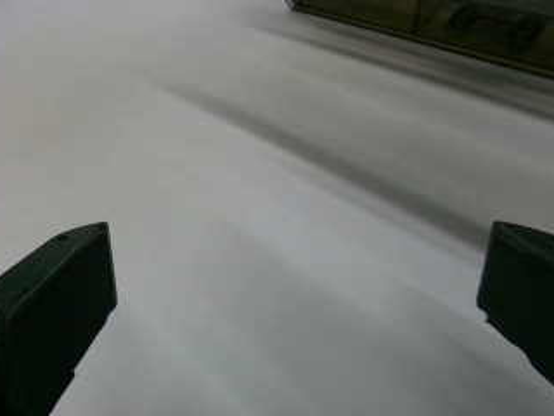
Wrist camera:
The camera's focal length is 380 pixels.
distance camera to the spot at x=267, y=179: 160 millimeters
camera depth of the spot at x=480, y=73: 177 millimeters
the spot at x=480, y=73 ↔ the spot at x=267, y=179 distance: 112 millimeters
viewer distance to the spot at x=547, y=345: 75 millimeters
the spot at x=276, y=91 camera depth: 192 millimeters
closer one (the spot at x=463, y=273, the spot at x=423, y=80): the spot at x=463, y=273
